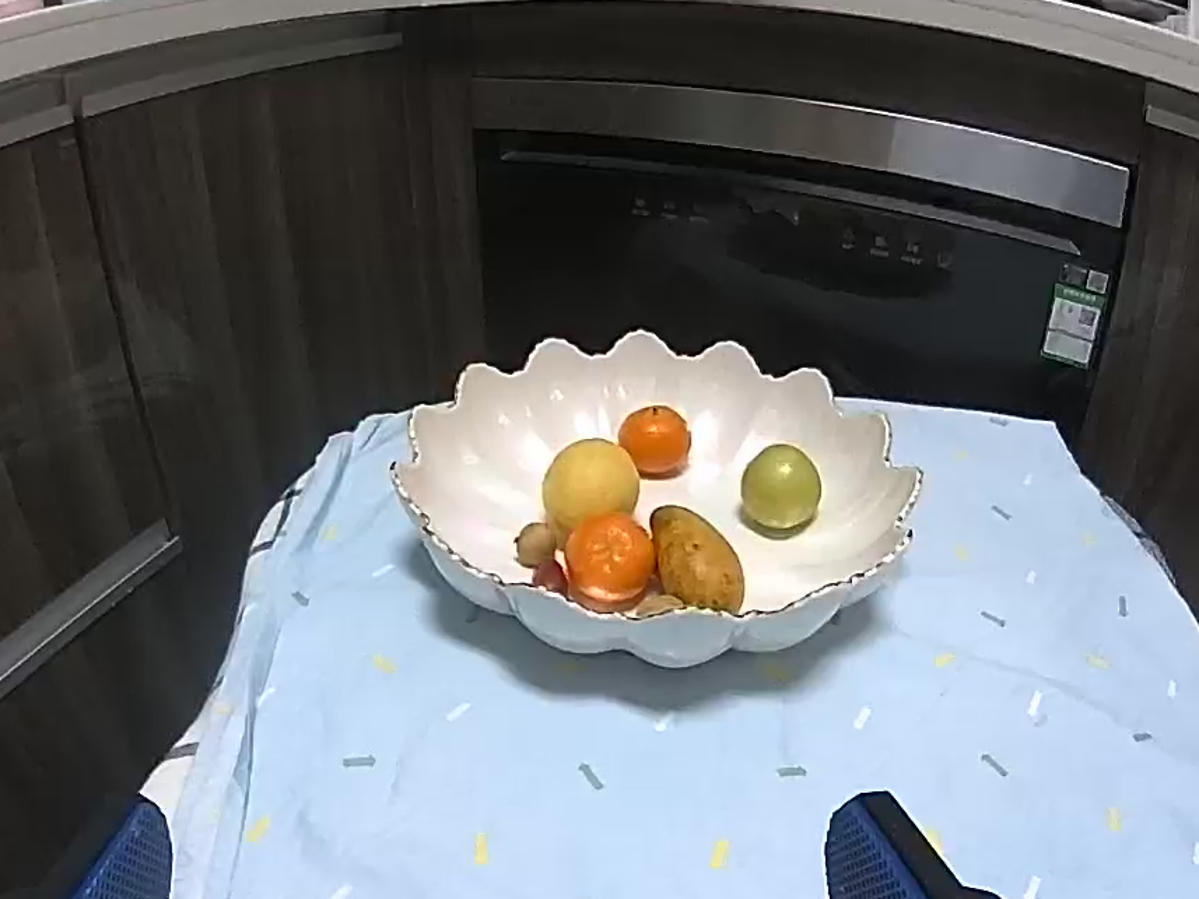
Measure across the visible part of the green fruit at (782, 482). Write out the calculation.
Real size ≈ 5.4 cm
Endpoints: (782, 443), (782, 538)
Size in pixels = 538 - 443 = 95 px
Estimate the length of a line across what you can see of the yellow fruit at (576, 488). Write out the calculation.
Real size ≈ 5.5 cm
Endpoints: (541, 506), (632, 462)
Size in pixels = √((632 - 541)² + (506 - 462)²) = 101 px
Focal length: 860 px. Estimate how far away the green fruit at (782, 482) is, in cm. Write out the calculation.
Depth = focal length × real size / size in pixels = 860 × 5.4 / 95 = 48.9 cm
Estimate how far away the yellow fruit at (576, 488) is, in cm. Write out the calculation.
Depth = focal length × real size / size in pixels = 860 × 5.5 / 101 = 46.8 cm
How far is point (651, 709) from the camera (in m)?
0.392
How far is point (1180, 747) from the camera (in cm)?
32.4
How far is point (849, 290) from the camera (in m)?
0.657
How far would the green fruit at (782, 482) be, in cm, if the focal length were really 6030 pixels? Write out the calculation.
Depth = focal length × real size / size in pixels = 6030 × 5.4 / 95 = 342.8 cm
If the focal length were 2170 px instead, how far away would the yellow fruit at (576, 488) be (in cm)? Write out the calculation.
Depth = focal length × real size / size in pixels = 2170 × 5.5 / 101 = 118.2 cm
